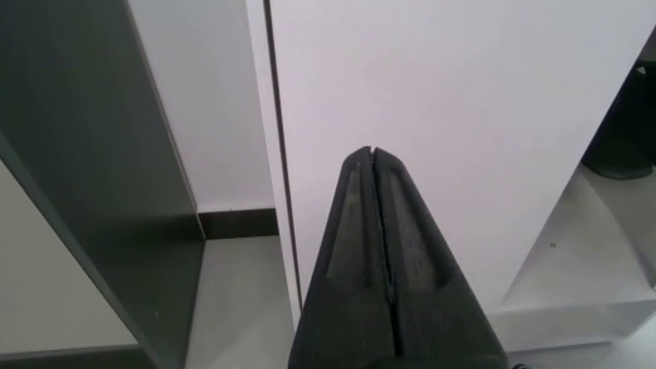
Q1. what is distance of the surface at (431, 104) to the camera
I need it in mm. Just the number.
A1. 259

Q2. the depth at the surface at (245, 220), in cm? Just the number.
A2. 67.9

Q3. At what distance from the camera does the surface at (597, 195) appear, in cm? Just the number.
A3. 58.6

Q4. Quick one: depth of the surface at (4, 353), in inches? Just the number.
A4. 17.1

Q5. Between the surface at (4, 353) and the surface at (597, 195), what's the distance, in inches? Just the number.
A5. 29.7

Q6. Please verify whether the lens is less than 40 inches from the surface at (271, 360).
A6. Yep.

